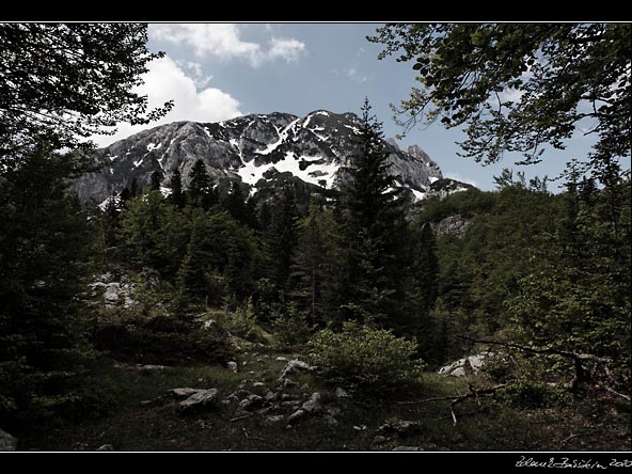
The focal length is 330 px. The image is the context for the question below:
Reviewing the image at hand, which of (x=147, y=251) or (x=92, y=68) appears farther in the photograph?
(x=147, y=251)

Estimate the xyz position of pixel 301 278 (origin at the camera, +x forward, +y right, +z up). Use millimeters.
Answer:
(30232, -1340, -3770)

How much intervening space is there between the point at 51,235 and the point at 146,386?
5.43 metres

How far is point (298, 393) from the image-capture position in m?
9.43

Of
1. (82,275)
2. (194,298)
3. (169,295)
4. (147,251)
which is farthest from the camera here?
(147,251)

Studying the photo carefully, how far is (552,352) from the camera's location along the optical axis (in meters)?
7.90

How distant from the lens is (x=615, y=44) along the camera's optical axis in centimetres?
438

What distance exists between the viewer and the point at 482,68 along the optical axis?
491 cm

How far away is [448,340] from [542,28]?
24943 millimetres

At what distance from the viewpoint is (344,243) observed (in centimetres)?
1646

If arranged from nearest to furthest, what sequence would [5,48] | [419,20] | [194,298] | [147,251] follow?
[419,20] → [5,48] → [194,298] → [147,251]

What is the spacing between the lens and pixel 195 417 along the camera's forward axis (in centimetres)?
771

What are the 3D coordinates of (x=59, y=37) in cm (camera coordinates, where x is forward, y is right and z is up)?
(659, -520, 403)

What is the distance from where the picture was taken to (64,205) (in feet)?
24.7

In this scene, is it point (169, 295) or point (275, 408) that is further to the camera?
point (169, 295)

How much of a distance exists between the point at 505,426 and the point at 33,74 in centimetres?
1231

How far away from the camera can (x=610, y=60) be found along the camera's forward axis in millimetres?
4544

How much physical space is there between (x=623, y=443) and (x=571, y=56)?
6351 millimetres

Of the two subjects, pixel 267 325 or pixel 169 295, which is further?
pixel 267 325

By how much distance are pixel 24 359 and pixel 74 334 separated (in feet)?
5.13

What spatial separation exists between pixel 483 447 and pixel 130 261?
1424 inches

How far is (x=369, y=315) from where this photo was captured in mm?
13758

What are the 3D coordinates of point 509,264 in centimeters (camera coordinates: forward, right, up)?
(2587, 1503, -211)
